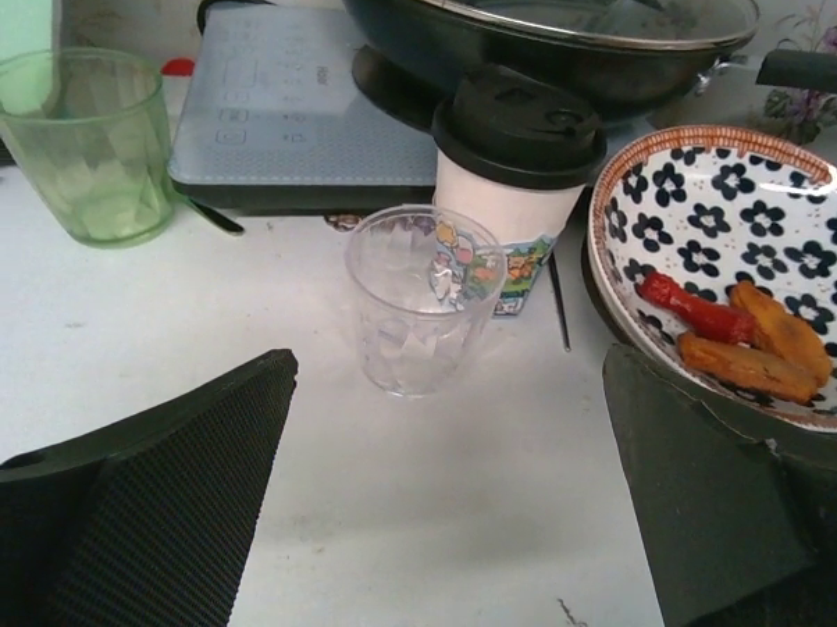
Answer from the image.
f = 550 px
Relative to the jaws, the side-to-side position of the dark pan located at (612, 75) is 98 millimeters right.
Measured at the fingertips, my distance to the flowered bowl located at (751, 225) is 292 millimeters.
In the left-right direction, the black-lidded paper cup located at (517, 168) is displaced from the claw by 36 millimeters right.
